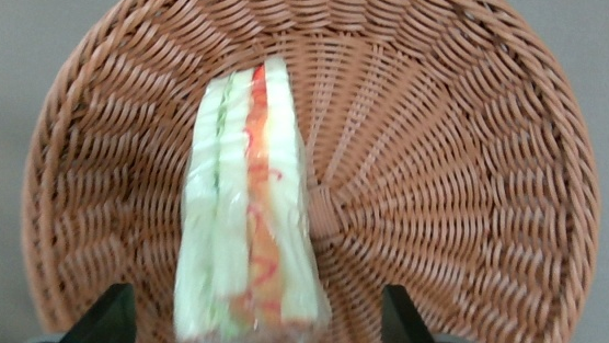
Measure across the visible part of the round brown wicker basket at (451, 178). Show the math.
Actual span ≈ 28.5 cm
Edge pixels: (26, 170), (595, 170)
Span in the image = 595 - 26 = 569 px
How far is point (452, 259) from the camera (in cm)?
25.8
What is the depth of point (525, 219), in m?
0.239
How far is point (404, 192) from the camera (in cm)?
25.5
